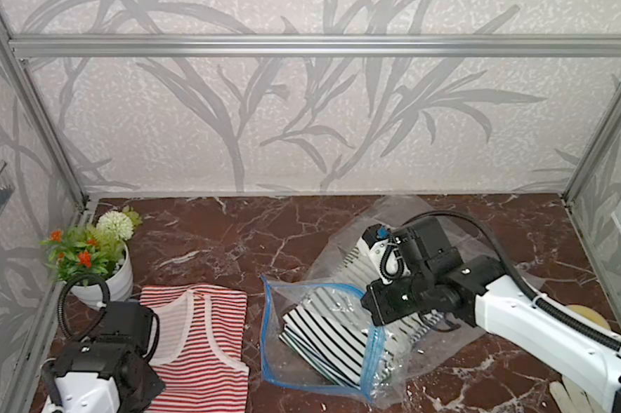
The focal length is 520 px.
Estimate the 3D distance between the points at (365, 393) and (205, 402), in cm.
27.6
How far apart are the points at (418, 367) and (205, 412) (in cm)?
38.0
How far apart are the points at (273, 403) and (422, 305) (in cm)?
35.1
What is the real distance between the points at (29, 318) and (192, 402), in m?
0.44
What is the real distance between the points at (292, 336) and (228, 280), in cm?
20.1
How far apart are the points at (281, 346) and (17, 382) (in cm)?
51.3
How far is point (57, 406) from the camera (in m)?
0.51
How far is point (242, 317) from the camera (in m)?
1.01
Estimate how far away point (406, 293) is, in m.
0.74
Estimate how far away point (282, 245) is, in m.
1.15
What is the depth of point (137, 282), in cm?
107.1
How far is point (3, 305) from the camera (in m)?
0.98
